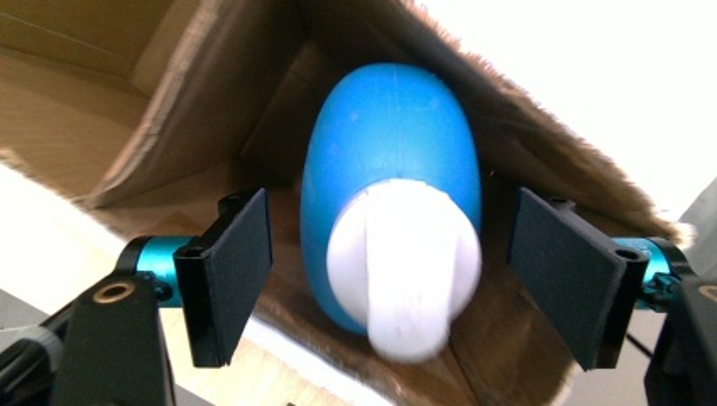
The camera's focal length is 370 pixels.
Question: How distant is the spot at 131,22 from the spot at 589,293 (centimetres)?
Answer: 27.0 cm

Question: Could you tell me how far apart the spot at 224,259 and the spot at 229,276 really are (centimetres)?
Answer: 0.4 cm

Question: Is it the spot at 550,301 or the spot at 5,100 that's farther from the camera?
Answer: the spot at 5,100

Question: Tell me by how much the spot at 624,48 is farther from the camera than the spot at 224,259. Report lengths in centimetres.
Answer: 18.4 cm

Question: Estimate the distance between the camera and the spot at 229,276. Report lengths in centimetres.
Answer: 7.4 cm

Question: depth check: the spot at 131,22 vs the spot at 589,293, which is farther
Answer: the spot at 131,22

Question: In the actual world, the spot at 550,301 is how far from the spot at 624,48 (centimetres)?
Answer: 25.9 cm

